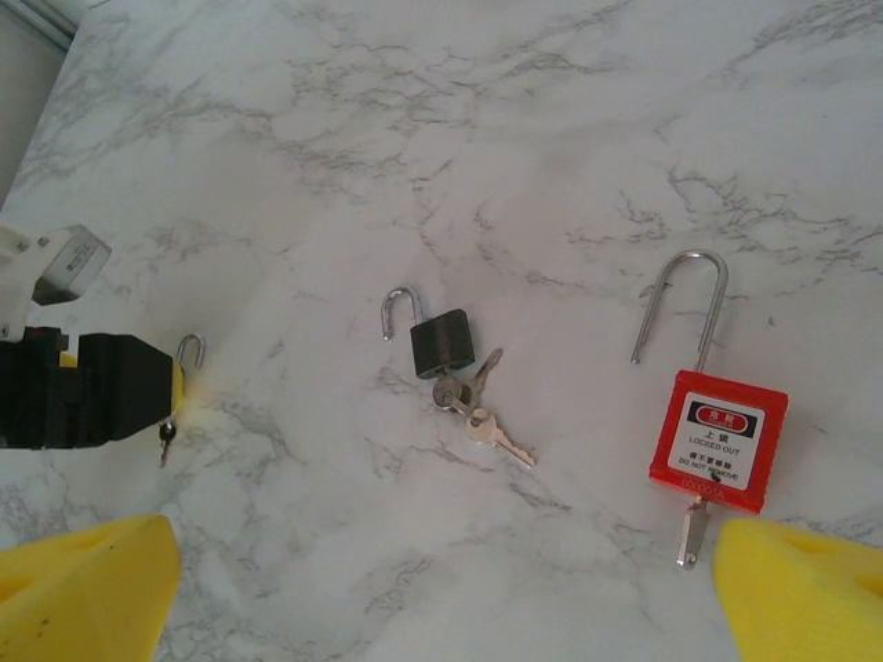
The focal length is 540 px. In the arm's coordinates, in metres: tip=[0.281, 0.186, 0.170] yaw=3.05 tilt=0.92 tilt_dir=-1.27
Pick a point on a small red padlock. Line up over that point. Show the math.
Small red padlock: pixel (722, 428)
Spot straight below the gripper: (614, 555)
Gap right in the picture ≈ 0.048 m
Gap up in the picture ≈ 0.044 m
Picture right, in the arm's axes = (cos(yaw), sin(yaw)) = (cos(3.05), sin(3.05)) = (-0.996, 0.091)
Picture up, in the arm's axes = (-sin(yaw), cos(yaw)) = (-0.091, -0.996)
Move = gap right × picture right + gap up × picture up = 0.048 × (-0.996, 0.091) + 0.044 × (-0.091, -0.996) = (-0.052, -0.039) m
Target = tip + move = (0.281, 0.186) + (-0.052, -0.039) = (0.229, 0.147) m
Distance to move = √((-0.052)² + (-0.039)²) = 0.065 m
Lined up to begin with (within 0.02 m)? 0.065 ≥ 0.02, so no
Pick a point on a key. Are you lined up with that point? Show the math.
Key: pixel (483, 428)
Spot straight below the gripper: (614, 555)
Gap right in the picture ≈ -0.054 m
Gap up in the picture ≈ 0.057 m
Picture right, in the arm's axes = (cos(yaw), sin(yaw)) = (cos(3.05), sin(3.05)) = (-0.996, 0.091)
Picture up, in the arm's axes = (-sin(yaw), cos(yaw)) = (-0.091, -0.996)
Move = gap right × picture right + gap up × picture up = -0.054 × (-0.996, 0.091) + 0.057 × (-0.091, -0.996) = (0.049, -0.062) m
Target = tip + move = (0.281, 0.186) + (0.049, -0.062) = (0.330, 0.124) m
Distance to move = √(0.049² + (-0.062)²) = 0.079 m
Lined up (within 0.02 m)? 0.079 ≥ 0.02, so no
